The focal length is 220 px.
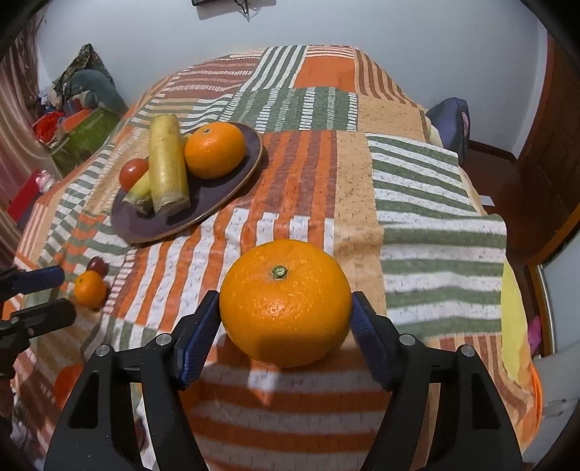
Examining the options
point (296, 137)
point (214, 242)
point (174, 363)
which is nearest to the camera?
point (174, 363)

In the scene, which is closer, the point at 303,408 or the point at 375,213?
the point at 303,408

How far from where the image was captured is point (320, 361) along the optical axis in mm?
108

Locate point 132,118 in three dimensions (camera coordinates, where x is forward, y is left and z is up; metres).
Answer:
(0.313, 0.293, 0.237)

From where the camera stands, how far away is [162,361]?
0.200 feet

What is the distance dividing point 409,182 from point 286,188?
0.12 meters

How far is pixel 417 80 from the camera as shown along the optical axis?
0.86 metres

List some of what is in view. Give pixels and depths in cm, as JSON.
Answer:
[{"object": "large orange", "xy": [285, 303], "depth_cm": 8.6}, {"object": "striped blanket", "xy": [417, 224], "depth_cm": 14.1}]

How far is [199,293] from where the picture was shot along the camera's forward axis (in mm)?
139

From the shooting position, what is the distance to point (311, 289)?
0.292 feet

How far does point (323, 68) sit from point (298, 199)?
0.37 m

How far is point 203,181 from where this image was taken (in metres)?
0.21

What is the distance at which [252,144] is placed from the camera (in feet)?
0.69

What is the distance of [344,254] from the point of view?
0.14 meters

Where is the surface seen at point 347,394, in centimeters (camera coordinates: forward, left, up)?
(9.3, -3.3, -8.0)

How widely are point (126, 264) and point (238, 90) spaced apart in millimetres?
362

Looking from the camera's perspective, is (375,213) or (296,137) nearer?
(375,213)

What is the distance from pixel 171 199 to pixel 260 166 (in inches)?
3.55
